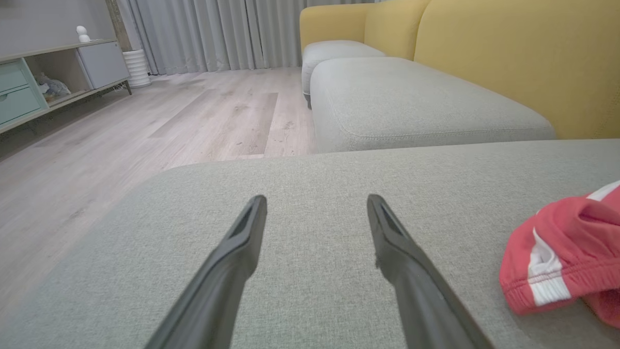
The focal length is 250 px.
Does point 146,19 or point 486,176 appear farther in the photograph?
point 146,19

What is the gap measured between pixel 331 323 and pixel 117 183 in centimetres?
125.7

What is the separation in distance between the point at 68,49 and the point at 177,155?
59.94 inches

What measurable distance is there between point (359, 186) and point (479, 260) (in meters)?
0.150

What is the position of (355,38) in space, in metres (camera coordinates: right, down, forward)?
(0.464, -1.372, 2.572)

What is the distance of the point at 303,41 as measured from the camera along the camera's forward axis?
9.187 feet

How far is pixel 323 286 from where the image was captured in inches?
7.98

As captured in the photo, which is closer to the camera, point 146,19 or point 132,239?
point 132,239

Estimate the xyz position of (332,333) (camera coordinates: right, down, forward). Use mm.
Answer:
(16, 113, 172)

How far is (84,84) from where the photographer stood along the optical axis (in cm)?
200.1

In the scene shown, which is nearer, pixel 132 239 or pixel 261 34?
pixel 132 239

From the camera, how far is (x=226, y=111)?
74.69 inches

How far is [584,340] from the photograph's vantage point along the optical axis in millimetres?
151

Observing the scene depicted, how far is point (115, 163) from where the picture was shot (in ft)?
4.174

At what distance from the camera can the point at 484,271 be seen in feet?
0.656

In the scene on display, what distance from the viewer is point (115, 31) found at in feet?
8.386

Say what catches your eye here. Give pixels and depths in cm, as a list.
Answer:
- grey seat cushion [322, 297]: 19.5 cm
- red garment [580, 245]: 14.7 cm

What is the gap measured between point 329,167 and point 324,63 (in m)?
1.149
